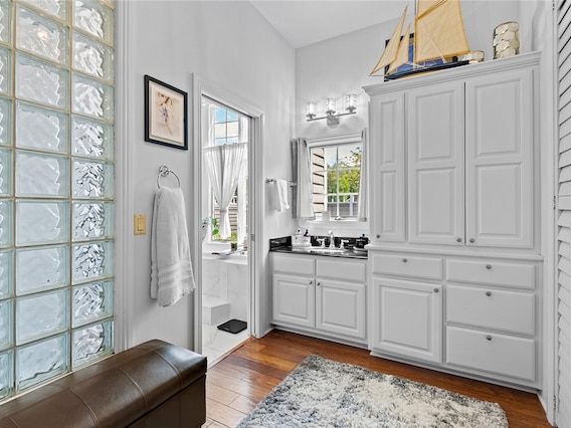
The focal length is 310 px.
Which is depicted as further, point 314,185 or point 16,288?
point 314,185

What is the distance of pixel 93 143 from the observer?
5.50 ft

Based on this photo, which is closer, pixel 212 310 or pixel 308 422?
pixel 308 422

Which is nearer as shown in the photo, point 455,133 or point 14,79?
point 14,79

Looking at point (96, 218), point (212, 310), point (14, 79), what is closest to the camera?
point (14, 79)

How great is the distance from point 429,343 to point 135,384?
2081mm

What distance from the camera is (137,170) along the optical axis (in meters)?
1.86

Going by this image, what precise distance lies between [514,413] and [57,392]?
96.7 inches

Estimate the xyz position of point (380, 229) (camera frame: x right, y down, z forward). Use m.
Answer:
(0.80, 0.13, 2.62)

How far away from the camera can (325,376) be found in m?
2.31

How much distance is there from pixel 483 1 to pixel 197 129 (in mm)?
2752

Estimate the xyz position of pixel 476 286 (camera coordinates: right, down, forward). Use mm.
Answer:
(1384, 529, 2265)

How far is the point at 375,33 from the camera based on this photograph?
3.27 m

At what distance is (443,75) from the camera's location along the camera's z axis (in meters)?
2.36

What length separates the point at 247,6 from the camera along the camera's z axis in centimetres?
285

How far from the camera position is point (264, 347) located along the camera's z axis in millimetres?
2836

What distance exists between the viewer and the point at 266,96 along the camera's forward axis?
3.15 m

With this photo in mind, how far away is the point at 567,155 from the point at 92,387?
7.86ft

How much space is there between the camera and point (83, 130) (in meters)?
1.62

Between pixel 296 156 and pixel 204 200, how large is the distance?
1.53 m

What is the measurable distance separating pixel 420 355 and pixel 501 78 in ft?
6.97

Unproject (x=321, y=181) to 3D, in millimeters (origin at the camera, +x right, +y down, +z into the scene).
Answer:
(420, -384, 3668)

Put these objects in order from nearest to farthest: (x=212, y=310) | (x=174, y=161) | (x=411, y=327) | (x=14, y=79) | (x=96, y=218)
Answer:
(x=14, y=79), (x=96, y=218), (x=174, y=161), (x=411, y=327), (x=212, y=310)
